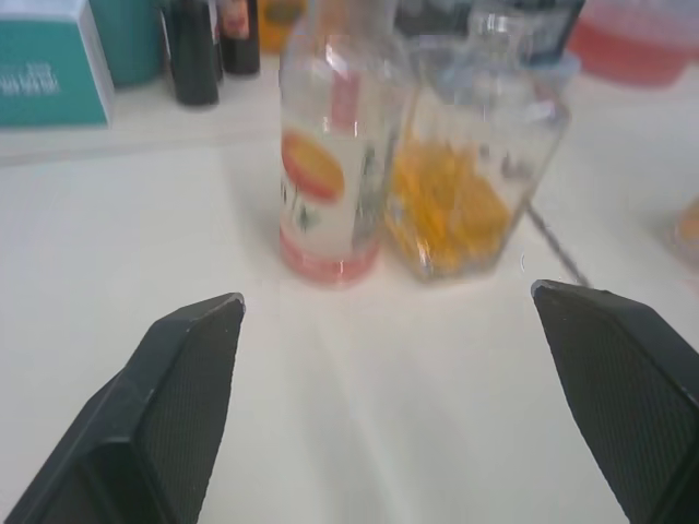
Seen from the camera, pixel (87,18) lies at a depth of 324 millimeters.
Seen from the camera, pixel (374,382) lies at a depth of 219 millimeters.
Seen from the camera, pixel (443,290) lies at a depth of 266 millimeters.
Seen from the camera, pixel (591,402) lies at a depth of 79 millimeters.
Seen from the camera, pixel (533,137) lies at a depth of 204 millimeters.
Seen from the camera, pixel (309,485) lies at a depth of 181 millimeters.
